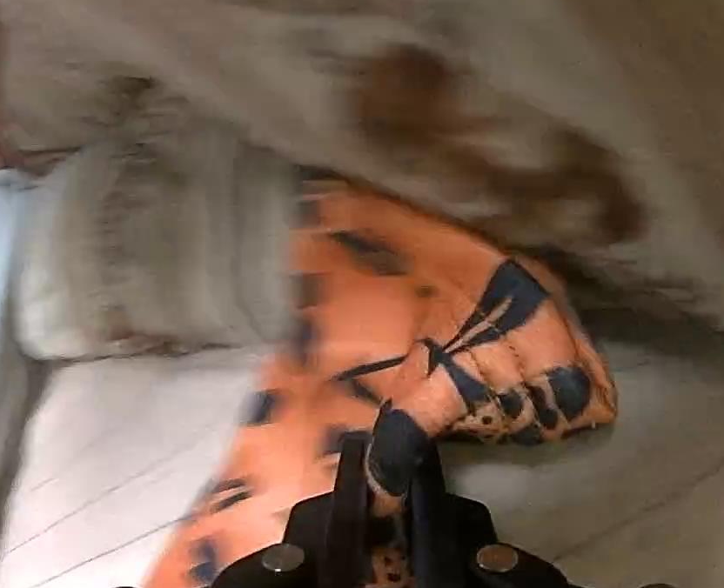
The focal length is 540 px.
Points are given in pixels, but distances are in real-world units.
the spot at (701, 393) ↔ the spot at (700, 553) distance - 1.6 inches
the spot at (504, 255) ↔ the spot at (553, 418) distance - 1.6 inches
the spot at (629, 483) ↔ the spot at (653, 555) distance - 0.8 inches
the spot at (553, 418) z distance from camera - 4.6 inches
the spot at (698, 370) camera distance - 4.6 inches
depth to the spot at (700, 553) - 3.7 inches
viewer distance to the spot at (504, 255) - 4.9 inches
